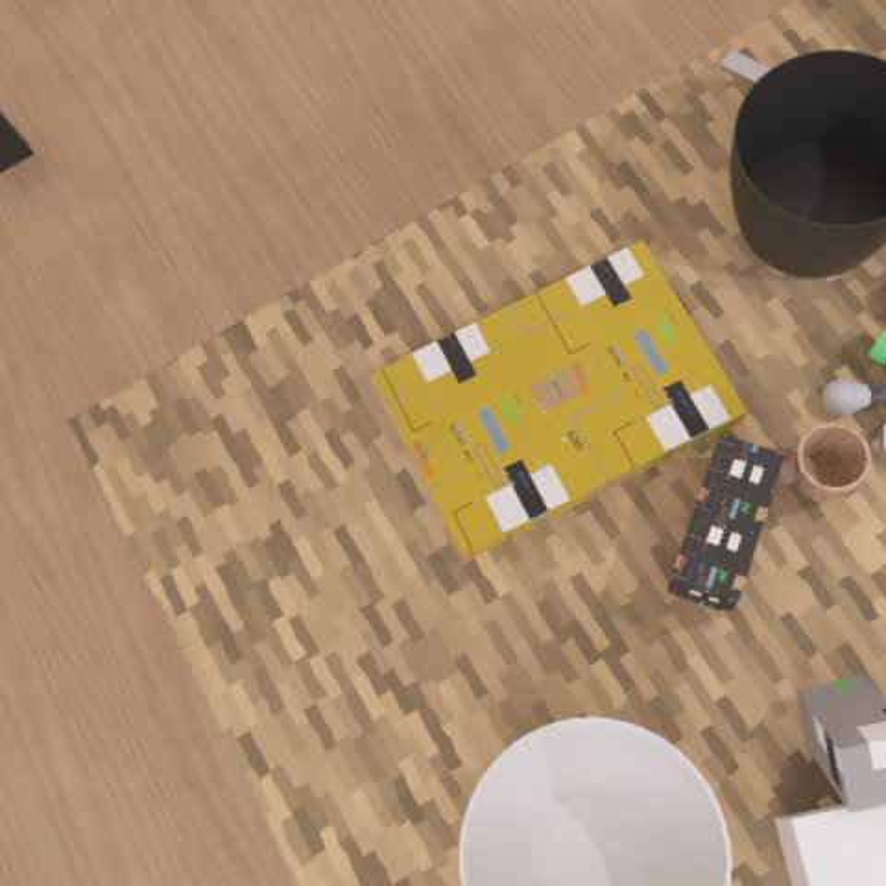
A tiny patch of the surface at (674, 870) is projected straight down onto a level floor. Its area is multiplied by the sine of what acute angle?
41 deg.

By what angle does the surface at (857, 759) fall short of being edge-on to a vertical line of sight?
61 deg.

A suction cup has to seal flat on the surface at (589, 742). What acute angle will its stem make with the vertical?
63 deg.

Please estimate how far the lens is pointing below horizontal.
71 deg.

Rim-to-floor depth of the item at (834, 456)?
4 cm.

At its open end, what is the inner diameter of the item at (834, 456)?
5 cm.

